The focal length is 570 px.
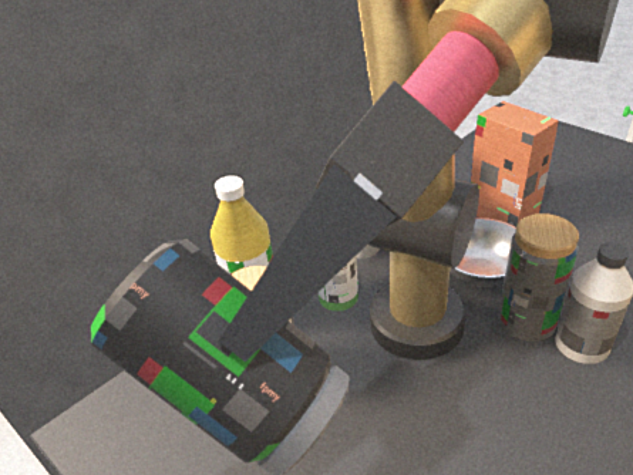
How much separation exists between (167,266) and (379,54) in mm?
247

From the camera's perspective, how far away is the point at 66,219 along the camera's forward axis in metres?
0.946

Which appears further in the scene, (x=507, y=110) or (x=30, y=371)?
(x=30, y=371)

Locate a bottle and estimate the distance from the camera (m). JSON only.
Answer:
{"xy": [595, 306], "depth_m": 0.611}

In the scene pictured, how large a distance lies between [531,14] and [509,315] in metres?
0.432

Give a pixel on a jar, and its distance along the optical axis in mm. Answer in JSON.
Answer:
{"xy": [204, 374], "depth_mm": 300}

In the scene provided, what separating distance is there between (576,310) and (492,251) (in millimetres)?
210

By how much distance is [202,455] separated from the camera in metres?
0.618

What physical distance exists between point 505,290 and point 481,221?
0.173 m

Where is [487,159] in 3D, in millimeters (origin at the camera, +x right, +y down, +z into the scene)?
(256, -116, 847)

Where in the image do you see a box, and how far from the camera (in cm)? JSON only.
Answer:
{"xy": [511, 161], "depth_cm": 81.3}

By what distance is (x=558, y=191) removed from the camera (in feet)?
3.128

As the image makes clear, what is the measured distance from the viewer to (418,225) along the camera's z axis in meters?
0.586

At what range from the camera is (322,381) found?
1.041ft

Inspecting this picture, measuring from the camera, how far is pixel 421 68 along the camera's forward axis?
356 millimetres

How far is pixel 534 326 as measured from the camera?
0.677 metres

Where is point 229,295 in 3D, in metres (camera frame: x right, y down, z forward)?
(-0.048, 0.032, 0.319)

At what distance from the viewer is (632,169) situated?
0.986 m
